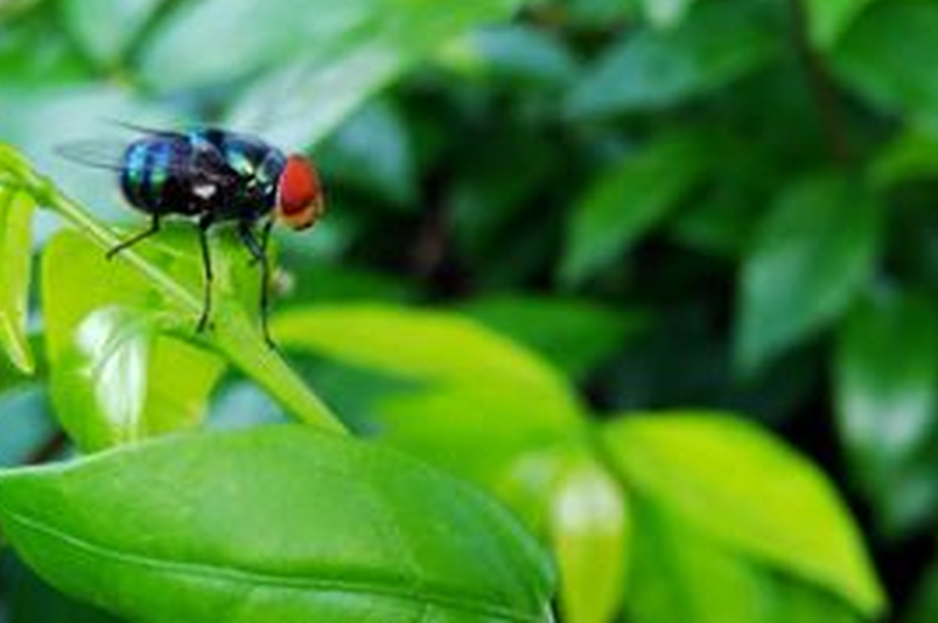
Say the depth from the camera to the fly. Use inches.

3.5

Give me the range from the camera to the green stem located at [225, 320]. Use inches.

3.1

